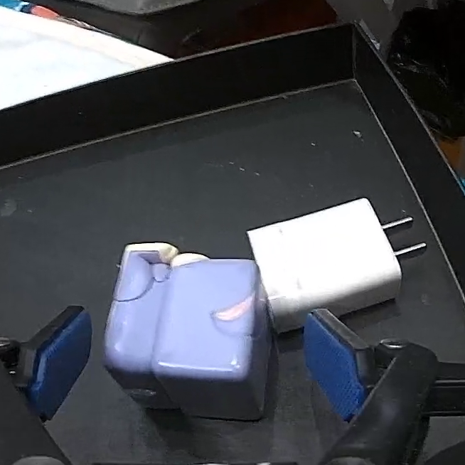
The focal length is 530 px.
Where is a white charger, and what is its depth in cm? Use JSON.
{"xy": [332, 258], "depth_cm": 16.3}
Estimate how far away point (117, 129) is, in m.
0.252
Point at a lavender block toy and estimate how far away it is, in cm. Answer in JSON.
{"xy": [186, 328], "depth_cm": 13.7}
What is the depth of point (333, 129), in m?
0.228
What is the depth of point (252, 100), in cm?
24.8
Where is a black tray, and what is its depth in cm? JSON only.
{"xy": [8, 216], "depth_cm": 23.6}
